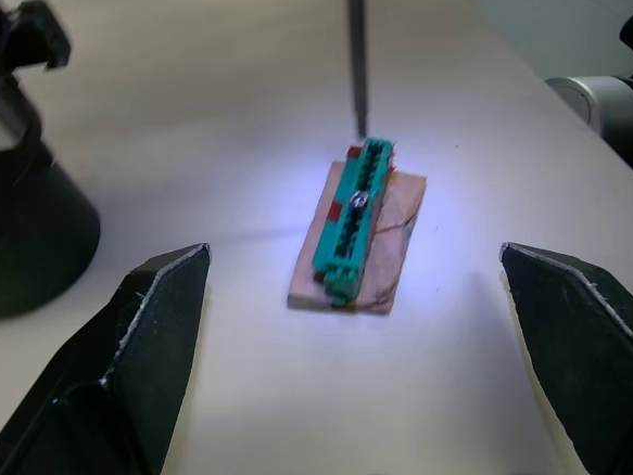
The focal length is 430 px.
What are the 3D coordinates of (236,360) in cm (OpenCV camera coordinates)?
(-2.0, 3.0, 10.5)

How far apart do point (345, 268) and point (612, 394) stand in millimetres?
55

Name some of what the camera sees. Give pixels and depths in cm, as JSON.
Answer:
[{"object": "thin tan wooden plate", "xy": [394, 259], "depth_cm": 11.5}, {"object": "small green block", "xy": [353, 220], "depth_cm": 10.9}]

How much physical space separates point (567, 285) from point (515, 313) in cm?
3.2

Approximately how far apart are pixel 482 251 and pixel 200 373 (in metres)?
0.079

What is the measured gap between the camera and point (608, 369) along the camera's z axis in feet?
0.214

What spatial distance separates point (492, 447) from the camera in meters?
0.089

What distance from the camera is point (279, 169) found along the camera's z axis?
139 mm

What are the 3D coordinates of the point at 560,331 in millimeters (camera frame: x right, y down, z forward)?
(44, 17, 77)

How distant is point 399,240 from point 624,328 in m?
0.062

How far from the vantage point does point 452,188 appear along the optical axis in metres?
0.128

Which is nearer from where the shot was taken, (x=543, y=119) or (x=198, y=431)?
(x=198, y=431)

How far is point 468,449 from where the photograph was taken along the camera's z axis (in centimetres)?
8.9

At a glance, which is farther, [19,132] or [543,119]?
[543,119]

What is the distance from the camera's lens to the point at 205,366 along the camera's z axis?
0.105m

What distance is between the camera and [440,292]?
11.0 centimetres

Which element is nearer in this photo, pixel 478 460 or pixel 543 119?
pixel 478 460

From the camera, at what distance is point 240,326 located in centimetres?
11.0
